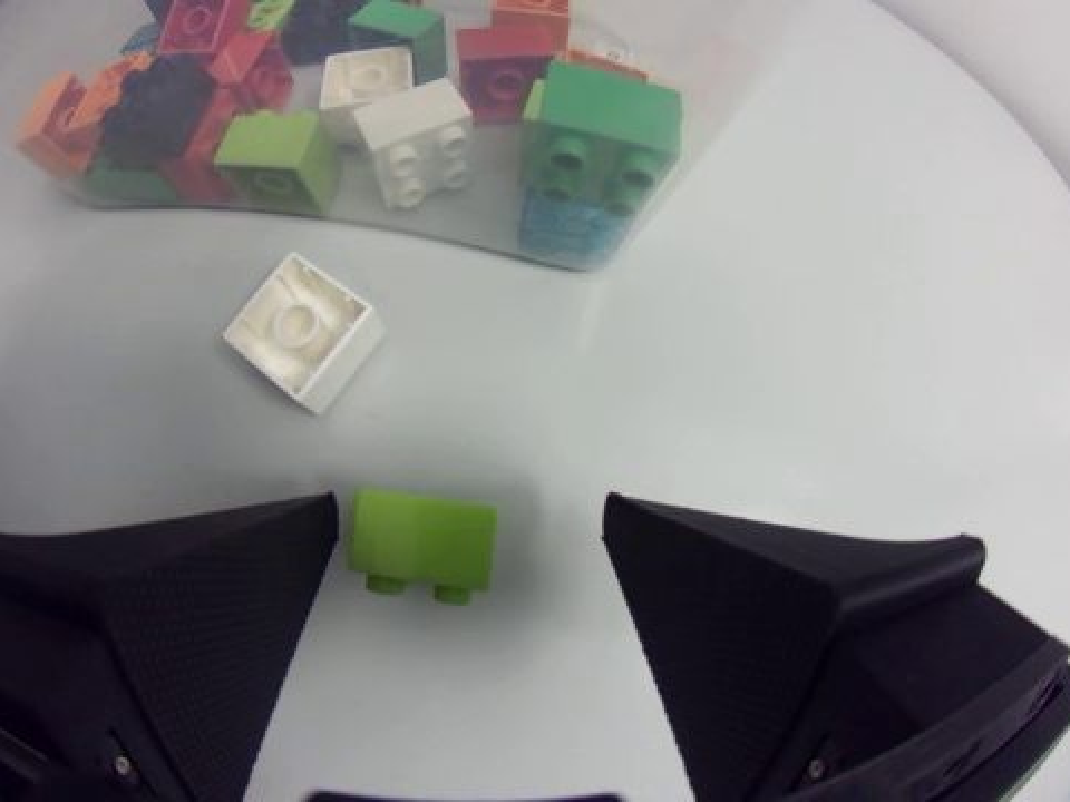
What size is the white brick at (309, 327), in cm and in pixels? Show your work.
Real size ≈ 3.2 cm
Opposite edges: (269, 377), (343, 285)
Size in the image = √((343 − 269)² + (377 − 285)²) = 118 px
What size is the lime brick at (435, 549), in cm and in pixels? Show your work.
Real size ≈ 3.1 cm
Opposite edges: (350, 537), (492, 557)
Size in the image = √((492 − 350)² + (557 − 537)²) = 143 px
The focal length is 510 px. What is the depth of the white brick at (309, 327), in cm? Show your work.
Distance from the camera = focal length × real size ÷ size in the image = 510 × 3.2 ÷ 118 = 13.8 cm
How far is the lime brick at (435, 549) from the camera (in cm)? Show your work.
Distance from the camera = focal length × real size ÷ size in the image = 510 × 3.1 ÷ 143 = 11.1 cm
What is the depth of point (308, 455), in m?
0.142
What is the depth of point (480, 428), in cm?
14.4
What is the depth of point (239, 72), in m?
0.085
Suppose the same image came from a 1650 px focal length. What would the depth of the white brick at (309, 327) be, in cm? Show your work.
Distance from the camera = focal length × real size ÷ size in the image = 1650 × 3.2 ÷ 118 = 44.7 cm
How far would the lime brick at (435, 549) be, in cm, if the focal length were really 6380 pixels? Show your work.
Distance from the camera = focal length × real size ÷ size in the image = 6380 × 3.1 ÷ 143 = 138.3 cm
